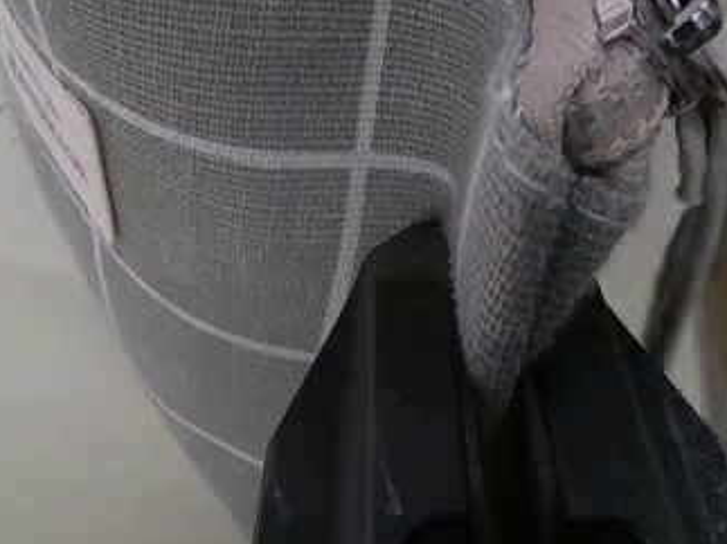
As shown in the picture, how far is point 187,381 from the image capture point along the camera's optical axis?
0.135 m

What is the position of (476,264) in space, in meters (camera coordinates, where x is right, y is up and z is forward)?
(0.009, 0.001, 0.068)

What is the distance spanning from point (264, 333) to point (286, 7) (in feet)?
0.162

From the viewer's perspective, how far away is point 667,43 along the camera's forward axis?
61mm

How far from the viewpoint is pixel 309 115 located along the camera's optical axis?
89 millimetres

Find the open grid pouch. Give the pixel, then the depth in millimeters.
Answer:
(264, 174), 97 millimeters

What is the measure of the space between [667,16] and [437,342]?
3.0 cm

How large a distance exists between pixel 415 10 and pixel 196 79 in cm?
2.5

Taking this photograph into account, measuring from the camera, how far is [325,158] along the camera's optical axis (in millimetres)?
93

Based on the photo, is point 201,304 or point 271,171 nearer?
point 271,171

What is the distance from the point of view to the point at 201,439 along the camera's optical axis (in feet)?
0.557

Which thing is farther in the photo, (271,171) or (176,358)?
(176,358)

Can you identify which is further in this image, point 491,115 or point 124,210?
point 124,210

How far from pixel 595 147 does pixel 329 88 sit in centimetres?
3.3

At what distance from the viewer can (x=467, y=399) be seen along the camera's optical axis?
0.217 ft

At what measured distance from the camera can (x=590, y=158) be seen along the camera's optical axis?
0.062 m

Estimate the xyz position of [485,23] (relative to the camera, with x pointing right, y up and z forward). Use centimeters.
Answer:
(1.0, 2.1, 7.4)

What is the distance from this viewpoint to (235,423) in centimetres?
13.7
